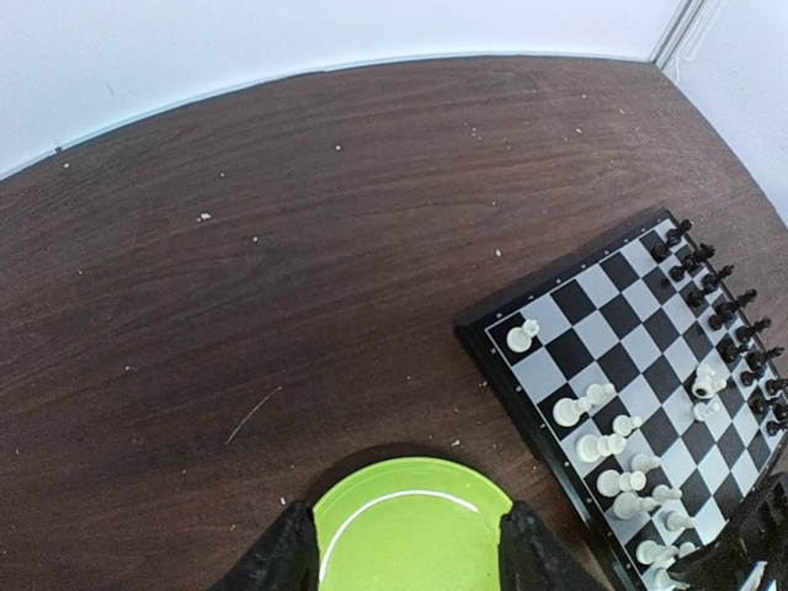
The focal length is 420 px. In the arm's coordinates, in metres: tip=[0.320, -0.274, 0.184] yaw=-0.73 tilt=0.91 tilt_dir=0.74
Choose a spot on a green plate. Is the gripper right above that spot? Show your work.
Green plate: at (411, 523)
Going straight down, the gripper lands at: (375, 510)
Offset right in the image ≈ 0.024 m
Offset up in the image ≈ -0.008 m
Image right, in the arm's axes = (cos(yaw), sin(yaw)) = (cos(-0.73), sin(-0.73)) = (0.745, -0.667)
Image up, in the arm's axes = (-sin(yaw), cos(yaw)) = (0.667, 0.745)
Move = offset right × image right + offset up × image up = 0.024 × (0.745, -0.667) + (-0.008) × (0.667, 0.745) = (0.013, -0.022) m
New position = tip + move = (0.320, -0.274) + (0.013, -0.022) = (0.333, -0.296) m
Distance to move = √(0.013² + (-0.022)²) = 0.026 m
Lined up (within 0.02 m)? 0.026 ≥ 0.02, so no
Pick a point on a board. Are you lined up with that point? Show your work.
Board: at (619, 323)
Going straight down, the gripper lands at: (375, 510)
Offset right in the image ≈ 0.192 m
Offset up in the image ≈ 0.134 m
Image right, in the arm's axes = (cos(yaw), sin(yaw)) = (cos(-0.73), sin(-0.73)) = (0.745, -0.667)
Image up, in the arm's axes = (-sin(yaw), cos(yaw)) = (0.667, 0.745)
Move = offset right × image right + offset up × image up = 0.192 × (0.745, -0.667) + 0.134 × (0.667, 0.745) = (0.232, -0.028) m
New position = tip + move = (0.320, -0.274) + (0.232, -0.028) = (0.552, -0.302) m
Distance to move = √(0.232² + (-0.028)²) = 0.234 m
Lined up (within 0.02 m)? 0.234 ≥ 0.02, so no
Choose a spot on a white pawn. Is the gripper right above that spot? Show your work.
White pawn: at (611, 483)
Going straight down, the gripper lands at: (375, 510)
Offset right in the image ≈ 0.161 m
Offset up in the image ≈ 0.009 m
Image right, in the arm's axes = (cos(yaw), sin(yaw)) = (cos(-0.73), sin(-0.73)) = (0.745, -0.667)
Image up, in the arm's axes = (-sin(yaw), cos(yaw)) = (0.667, 0.745)
Move = offset right × image right + offset up × image up = 0.161 × (0.745, -0.667) + 0.009 × (0.667, 0.745) = (0.126, -0.101) m
New position = tip + move = (0.320, -0.274) + (0.126, -0.101) = (0.446, -0.375) m
Distance to move = √(0.126² + (-0.101)²) = 0.161 m
Lined up (within 0.02 m)? 0.161 ≥ 0.02, so no
